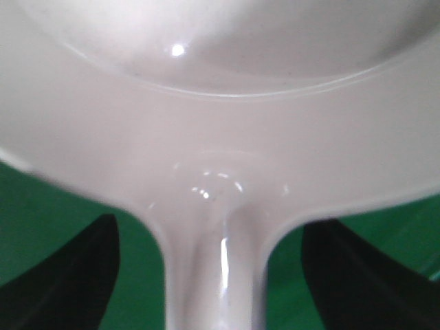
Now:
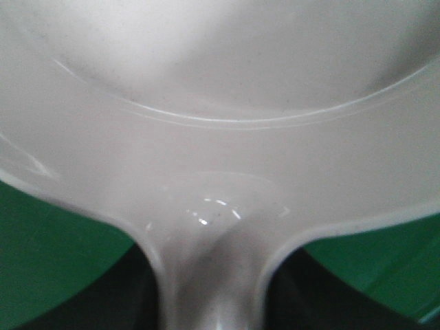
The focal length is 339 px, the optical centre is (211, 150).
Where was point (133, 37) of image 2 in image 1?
out of view
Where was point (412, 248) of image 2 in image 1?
[406, 213]
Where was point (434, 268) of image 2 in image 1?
[432, 237]
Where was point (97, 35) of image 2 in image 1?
out of view
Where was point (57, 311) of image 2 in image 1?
on the gripper
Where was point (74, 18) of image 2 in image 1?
out of view
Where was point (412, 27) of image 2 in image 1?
out of view
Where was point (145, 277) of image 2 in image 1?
on the gripper
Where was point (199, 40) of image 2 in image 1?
out of view
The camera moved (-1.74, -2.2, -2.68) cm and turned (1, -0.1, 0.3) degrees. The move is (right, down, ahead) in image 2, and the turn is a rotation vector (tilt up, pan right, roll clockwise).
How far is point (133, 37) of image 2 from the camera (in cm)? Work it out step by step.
In image 1: out of view, so can't triangulate
Estimated depth ≈ 11.7 cm
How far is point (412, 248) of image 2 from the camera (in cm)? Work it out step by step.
In image 1: (406, 213)
Lens distortion: small
With the camera's turn undone = (406, 213) rotated by (-1, 0.1, -0.3) degrees = (408, 218)
Shift in y = 218 - 248 = -30 px
Pixels from centre = 218 - 150 = 68 px
Depth = (focal length * move down - pixels from centre * move ahead) / shift = (339 * (-2.2) - 68 * (-2.68)) / (-30) = (-745.8 - (-182.24)) / (-30) = -563.56 / (-30) = 18.8 cm
